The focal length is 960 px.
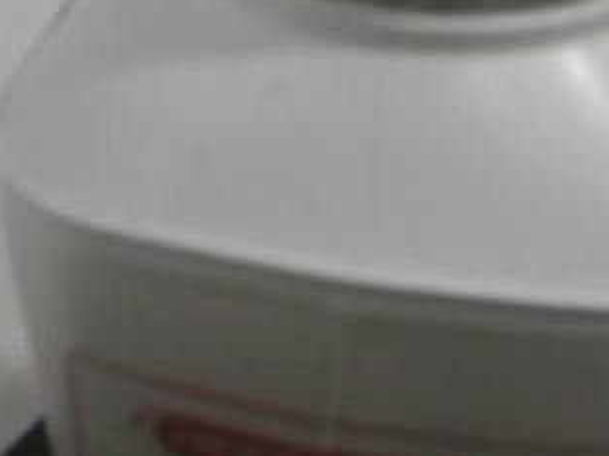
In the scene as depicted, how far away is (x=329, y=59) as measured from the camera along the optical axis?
0.797ft

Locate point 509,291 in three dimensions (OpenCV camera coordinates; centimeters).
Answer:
(3.9, 1.2, 18.4)

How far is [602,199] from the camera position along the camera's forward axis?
20.8 centimetres

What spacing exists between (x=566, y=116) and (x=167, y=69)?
0.098 m

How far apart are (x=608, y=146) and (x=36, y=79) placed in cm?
13.5

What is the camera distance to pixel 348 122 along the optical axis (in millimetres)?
223

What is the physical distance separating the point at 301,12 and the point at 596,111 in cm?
8.4

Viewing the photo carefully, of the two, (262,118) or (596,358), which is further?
(262,118)

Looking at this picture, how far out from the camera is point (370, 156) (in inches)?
8.42

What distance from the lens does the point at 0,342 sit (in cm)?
17.0

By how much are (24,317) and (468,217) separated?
89mm

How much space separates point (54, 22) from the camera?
0.249 meters

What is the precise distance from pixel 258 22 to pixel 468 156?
7.5cm

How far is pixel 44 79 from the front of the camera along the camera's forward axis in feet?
0.749

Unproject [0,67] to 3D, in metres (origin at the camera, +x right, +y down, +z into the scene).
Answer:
(-0.073, -0.039, 0.232)

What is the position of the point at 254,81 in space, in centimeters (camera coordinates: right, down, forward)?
(-1.2, -3.6, 23.3)

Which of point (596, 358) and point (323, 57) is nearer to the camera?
point (596, 358)

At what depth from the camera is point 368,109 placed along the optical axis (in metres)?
0.228

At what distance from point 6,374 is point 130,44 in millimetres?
105

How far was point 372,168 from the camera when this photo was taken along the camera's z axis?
21.0 cm
